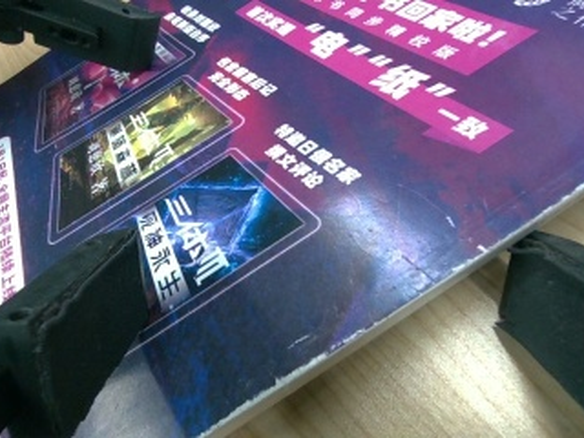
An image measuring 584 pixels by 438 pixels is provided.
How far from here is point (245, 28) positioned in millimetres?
153

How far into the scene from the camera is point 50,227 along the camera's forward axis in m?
0.11

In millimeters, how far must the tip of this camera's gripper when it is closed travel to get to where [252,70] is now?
63

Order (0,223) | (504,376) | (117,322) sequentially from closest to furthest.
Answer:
(117,322) < (504,376) < (0,223)

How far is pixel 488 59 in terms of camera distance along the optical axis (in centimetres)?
9.9

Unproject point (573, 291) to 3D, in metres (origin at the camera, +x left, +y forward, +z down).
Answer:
(-0.047, 0.066, 0.012)

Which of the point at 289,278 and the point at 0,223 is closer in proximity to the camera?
the point at 289,278

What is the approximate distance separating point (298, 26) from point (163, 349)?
11.8 centimetres

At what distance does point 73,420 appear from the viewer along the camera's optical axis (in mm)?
60

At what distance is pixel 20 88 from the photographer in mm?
172

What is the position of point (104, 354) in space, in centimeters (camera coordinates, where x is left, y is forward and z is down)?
(3.3, 6.9, 2.4)

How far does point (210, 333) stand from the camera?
0.255ft

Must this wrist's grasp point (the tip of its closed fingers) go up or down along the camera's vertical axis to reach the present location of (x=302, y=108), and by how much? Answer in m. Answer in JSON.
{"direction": "up", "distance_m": 0.037}

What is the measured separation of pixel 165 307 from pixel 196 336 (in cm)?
1.1

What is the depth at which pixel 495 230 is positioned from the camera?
76mm

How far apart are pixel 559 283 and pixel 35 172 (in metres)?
0.14

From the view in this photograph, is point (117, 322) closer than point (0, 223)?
Yes

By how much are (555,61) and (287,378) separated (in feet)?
0.31

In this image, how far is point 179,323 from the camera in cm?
8.0

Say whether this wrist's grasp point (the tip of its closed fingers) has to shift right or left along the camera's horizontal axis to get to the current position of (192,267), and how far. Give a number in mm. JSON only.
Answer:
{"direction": "left", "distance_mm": 30}

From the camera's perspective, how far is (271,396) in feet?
0.23

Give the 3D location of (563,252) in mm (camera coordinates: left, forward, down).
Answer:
(-49, 71, 6)

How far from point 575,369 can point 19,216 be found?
0.458 feet

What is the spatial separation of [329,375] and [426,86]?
0.260 feet

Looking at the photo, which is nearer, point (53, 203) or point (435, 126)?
point (435, 126)

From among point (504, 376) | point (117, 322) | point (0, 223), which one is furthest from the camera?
point (0, 223)

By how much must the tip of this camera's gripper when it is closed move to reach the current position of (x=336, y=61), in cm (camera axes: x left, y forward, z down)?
(-0.6, 0.7, -5.4)
